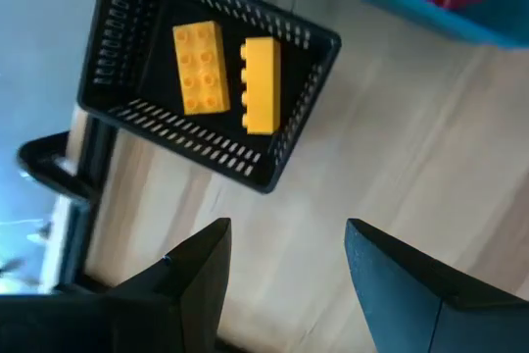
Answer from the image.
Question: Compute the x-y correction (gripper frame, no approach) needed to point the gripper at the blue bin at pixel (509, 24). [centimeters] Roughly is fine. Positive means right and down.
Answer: (15, -8)

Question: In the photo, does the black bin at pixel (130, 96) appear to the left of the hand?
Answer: Yes.

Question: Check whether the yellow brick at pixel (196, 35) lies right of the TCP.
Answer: No.

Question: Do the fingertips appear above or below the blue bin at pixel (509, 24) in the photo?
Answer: Below.

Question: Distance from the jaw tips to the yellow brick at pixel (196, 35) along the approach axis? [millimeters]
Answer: 152

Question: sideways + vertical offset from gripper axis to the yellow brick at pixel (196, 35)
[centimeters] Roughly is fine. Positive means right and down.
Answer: (-6, -7)

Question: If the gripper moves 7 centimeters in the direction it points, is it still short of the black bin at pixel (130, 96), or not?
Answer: Yes.

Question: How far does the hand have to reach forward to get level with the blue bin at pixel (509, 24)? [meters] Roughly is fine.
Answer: 0.13

